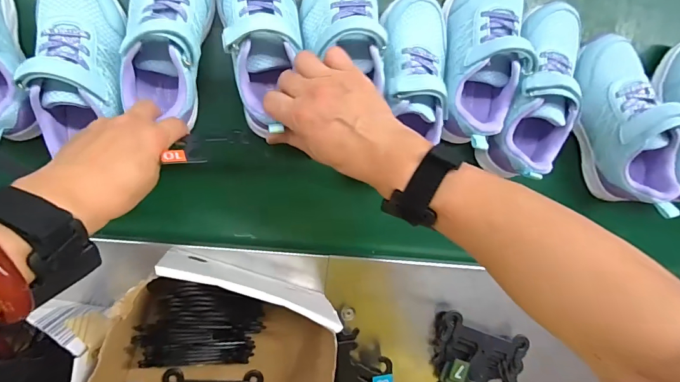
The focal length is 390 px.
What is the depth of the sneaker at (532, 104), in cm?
41.0
